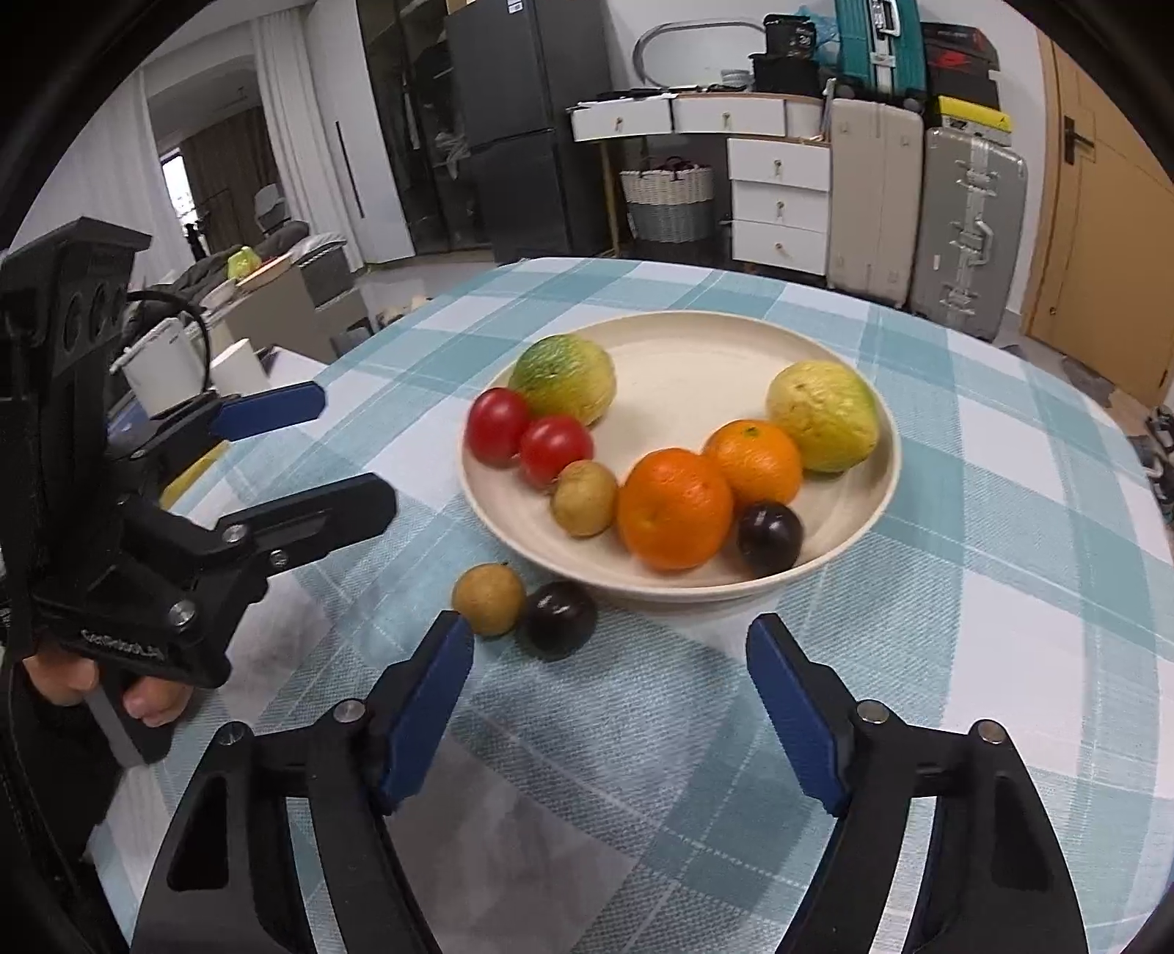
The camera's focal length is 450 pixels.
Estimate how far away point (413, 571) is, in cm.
18.1
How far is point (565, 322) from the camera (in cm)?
33.1
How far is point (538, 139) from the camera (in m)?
1.318
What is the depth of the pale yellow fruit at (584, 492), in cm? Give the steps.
True size: about 2.9 cm
Endpoints: (578, 537), (589, 460)
Size in the image = sqrt((589 - 578)^2 + (537 - 460)^2) = 78 px
Distance = focal length * true size / size in the image = 450 * 2.9 / 78 = 16.7 cm
